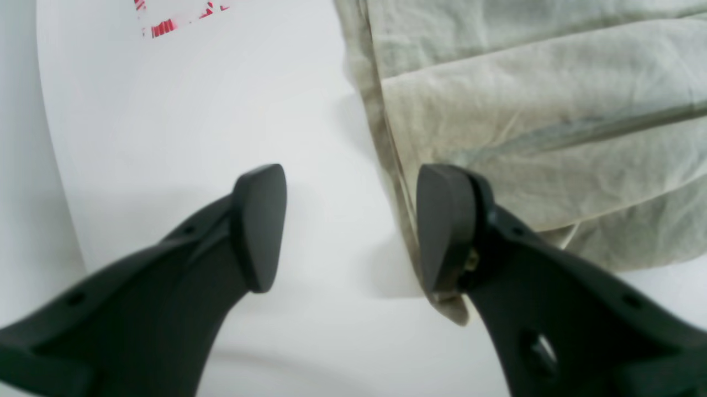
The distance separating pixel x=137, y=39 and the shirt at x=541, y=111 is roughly 0.306 metres.
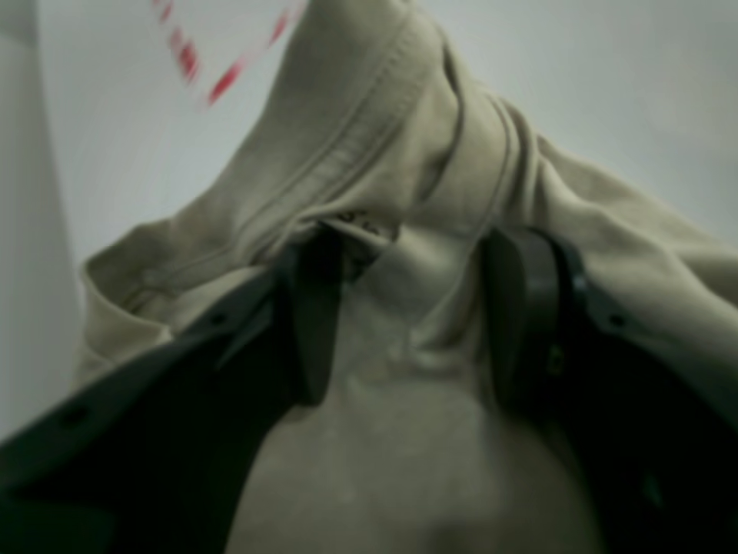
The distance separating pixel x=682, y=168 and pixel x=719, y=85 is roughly 0.021 metres.
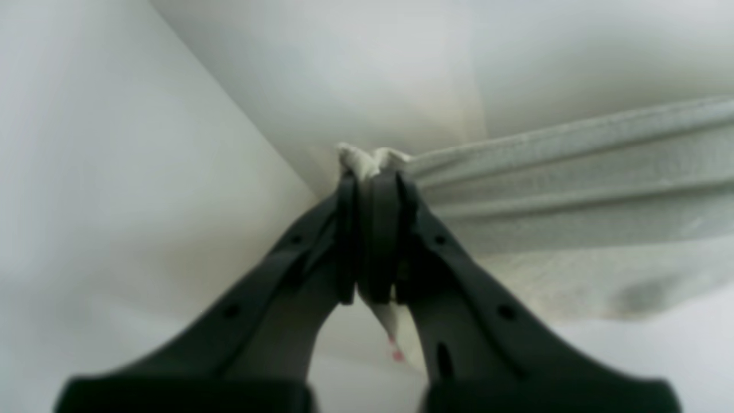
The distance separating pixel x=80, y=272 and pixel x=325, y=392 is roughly 0.384 metres.
